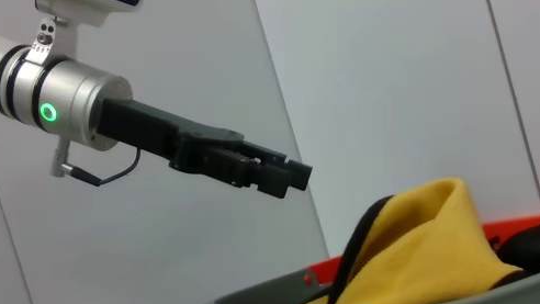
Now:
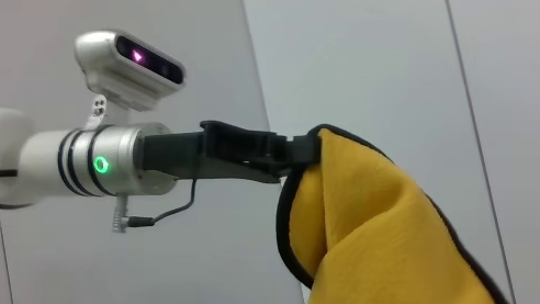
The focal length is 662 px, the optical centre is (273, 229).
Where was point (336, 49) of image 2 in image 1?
out of view
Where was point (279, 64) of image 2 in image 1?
out of view
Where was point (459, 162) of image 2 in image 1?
[461, 12]
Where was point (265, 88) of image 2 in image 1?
out of view
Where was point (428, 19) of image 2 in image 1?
out of view
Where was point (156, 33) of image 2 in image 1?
out of view
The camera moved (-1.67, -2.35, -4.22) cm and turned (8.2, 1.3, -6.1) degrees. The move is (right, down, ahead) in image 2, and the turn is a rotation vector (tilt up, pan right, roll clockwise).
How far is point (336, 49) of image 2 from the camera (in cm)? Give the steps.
Same point in image 1: out of view, so can't triangulate
Depth by eye ≈ 86.5 cm
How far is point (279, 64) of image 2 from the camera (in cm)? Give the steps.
Same point in image 1: out of view, so can't triangulate
Depth by eye ≈ 96.5 cm
